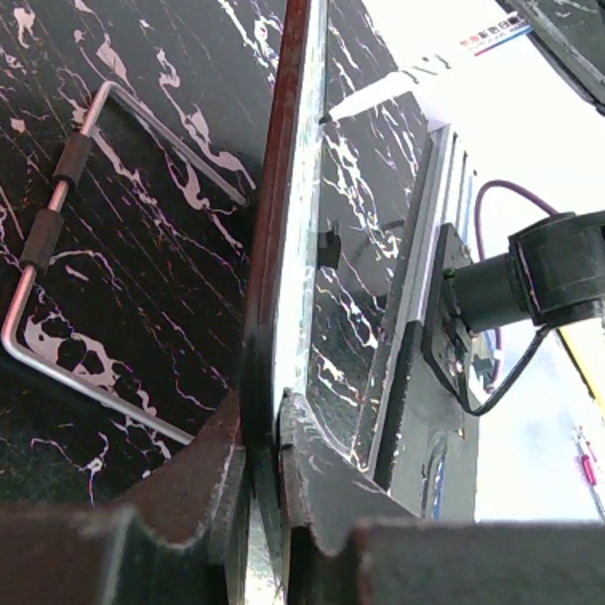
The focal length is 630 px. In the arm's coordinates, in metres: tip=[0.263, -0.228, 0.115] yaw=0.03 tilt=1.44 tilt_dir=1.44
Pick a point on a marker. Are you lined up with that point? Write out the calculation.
Marker: pixel (404, 80)
Where the gripper would land if lowered vertically: (21, 480)
Offset right in the picture ~ 0.073 m
Offset up in the picture ~ 0.171 m
Picture right, in the arm's axes = (cos(yaw), sin(yaw)) = (cos(0.03), sin(0.03)) = (1.000, 0.030)
Picture up, in the arm's axes = (-sin(yaw), cos(yaw)) = (-0.030, 1.000)
Move = offset right * picture right + offset up * picture up = 0.073 * (1.000, 0.030) + 0.171 * (-0.030, 1.000) = (0.068, 0.173) m
New position = tip + move = (0.263, -0.228) + (0.068, 0.173) = (0.331, -0.055) m
Distance to move = sqrt(0.068**2 + 0.173**2) = 0.186 m
Lined up (within 0.02 m)? 0.186 >= 0.02, so no
